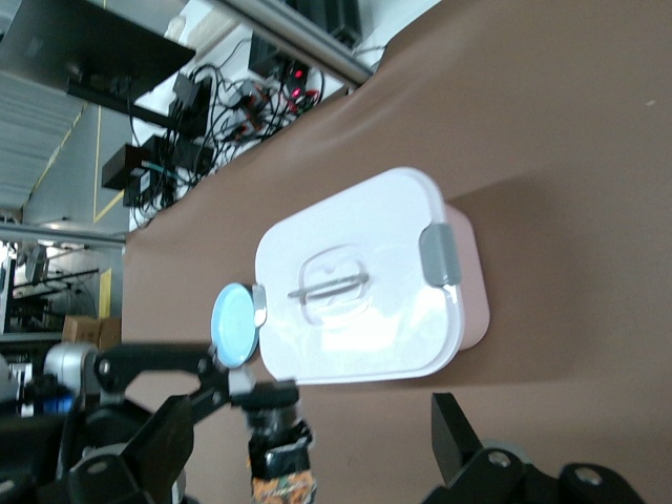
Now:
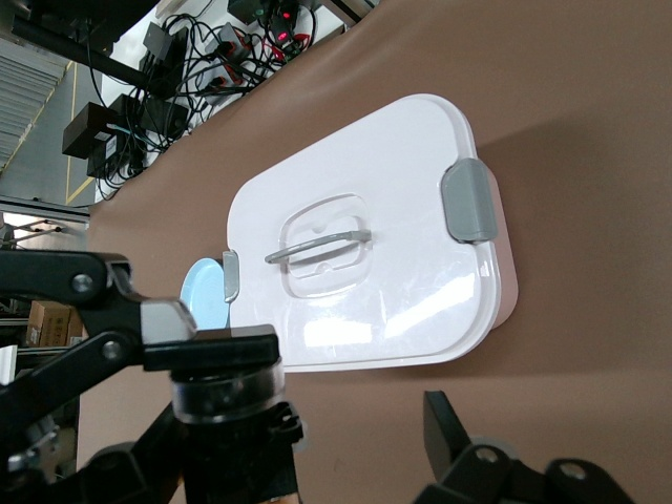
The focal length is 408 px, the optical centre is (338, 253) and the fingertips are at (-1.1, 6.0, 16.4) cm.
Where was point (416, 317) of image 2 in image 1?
[403, 342]
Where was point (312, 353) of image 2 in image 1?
[326, 369]
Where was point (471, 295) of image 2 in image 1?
[442, 325]
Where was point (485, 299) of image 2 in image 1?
[452, 329]
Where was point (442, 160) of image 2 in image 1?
[419, 222]
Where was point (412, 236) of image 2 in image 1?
[399, 279]
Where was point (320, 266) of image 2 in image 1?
[331, 300]
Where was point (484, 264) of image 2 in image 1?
[451, 302]
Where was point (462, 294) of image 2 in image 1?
[435, 325]
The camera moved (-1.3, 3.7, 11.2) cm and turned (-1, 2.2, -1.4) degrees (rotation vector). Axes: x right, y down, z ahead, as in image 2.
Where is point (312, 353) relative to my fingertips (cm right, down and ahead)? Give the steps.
Same point in image 1: (326, 369)
Lens distortion: small
With the camera's turn undone = (326, 369) rotated by (1, -2.2, 1.4) degrees = (308, 361)
Parallax in y = 361 - 353 = 8 px, too small to triangulate
Depth ≈ 39.8 cm
Right of the camera = (x - centre x) × depth / focal length = (312 - 338) × 39.8 / 408 = -2.5 cm
Down from the camera = (y - centre y) × depth / focal length = (353 - 253) × 39.8 / 408 = 9.8 cm
From the fingertips = (right, down, depth) - fingertips = (-2.5, 9.8, 39.8) - (-1.1, 6.0, 16.4) = (-1.4, 3.8, 23.4) cm
If I closed now, would that point be between the fingertips? no
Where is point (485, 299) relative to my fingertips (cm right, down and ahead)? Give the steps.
Same point in image 1: (452, 329)
Lens distortion: small
With the camera's turn undone = (452, 329) rotated by (1, -2.2, 1.4) degrees = (433, 323)
Parallax in x = 433 - 485 = -52 px
Pixels from centre = 433 - 338 = 95 px
Depth = (focal length × move right - pixels from centre × move ahead) / parallax = (408 × (-1.3) - 95 × 11.2) / (-52) = (-530.4 - 1064) / (-52) = -1594.4 / (-52) = 30.7 cm
Right of the camera = (x - centre x) × depth / focal length = (485 - 338) × 30.7 / 408 = 11.1 cm
Down from the camera = (y - centre y) × depth / focal length = (299 - 253) × 30.7 / 408 = 3.5 cm
From the fingertips = (right, down, depth) - fingertips = (11.1, 3.5, 30.7) - (-1.1, 6.0, 16.4) = (12.2, -2.5, 14.3) cm
If I closed now, would that point be between the fingertips? no
